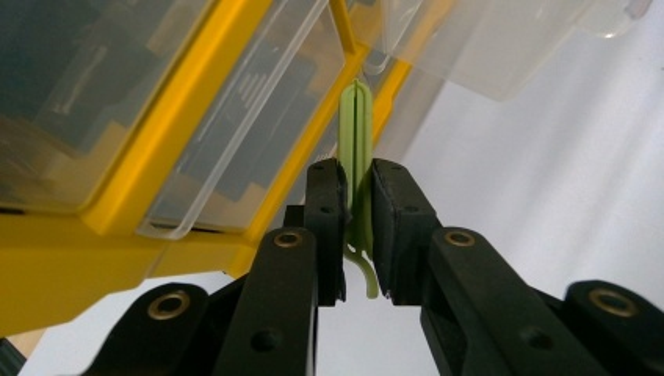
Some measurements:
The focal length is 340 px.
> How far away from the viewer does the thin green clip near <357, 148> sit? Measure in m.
0.095 metres.
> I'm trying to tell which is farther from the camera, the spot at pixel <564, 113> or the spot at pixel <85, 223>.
The spot at pixel <564, 113>.
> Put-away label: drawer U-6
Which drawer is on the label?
The label says drawer U-6.
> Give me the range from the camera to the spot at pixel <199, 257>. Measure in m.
0.141 metres.
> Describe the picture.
A black two-fingered gripper holds a thin light green clip beside a yellow-framed unit with clear plastic drawers, one of which seems to be pulled out.
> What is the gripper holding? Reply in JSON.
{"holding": "thin light green plastic clip"}
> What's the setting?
A yellow-framed unit with clear plastic drawers stands against a plain whitish background.
